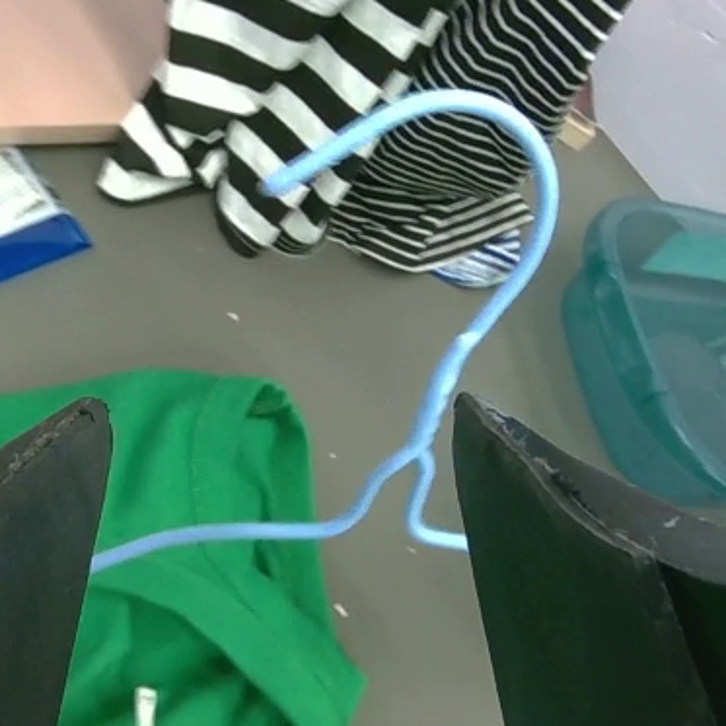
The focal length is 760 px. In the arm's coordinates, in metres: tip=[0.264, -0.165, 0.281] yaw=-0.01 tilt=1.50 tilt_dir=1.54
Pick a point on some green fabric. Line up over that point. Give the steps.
Green fabric: pixel (220, 627)
Going straight down, the gripper lands at: (69, 668)
Offset right in the image ~ 0.058 m
Offset up in the image ~ 0.015 m
Image right, in the arm's axes = (cos(yaw), sin(yaw)) = (cos(-0.01), sin(-0.01)) = (1.000, -0.010)
Image up, in the arm's axes = (-sin(yaw), cos(yaw)) = (0.010, 1.000)
Move = offset right * image right + offset up * image up = 0.058 * (1.000, -0.010) + 0.015 * (0.010, 1.000) = (0.058, 0.014) m
New position = tip + move = (0.264, -0.165) + (0.058, 0.014) = (0.322, -0.151) m
Length of the move = sqrt(0.058**2 + 0.014**2) = 0.060 m
Lined up to begin with (within 0.02 m)? 0.060 >= 0.02, so no
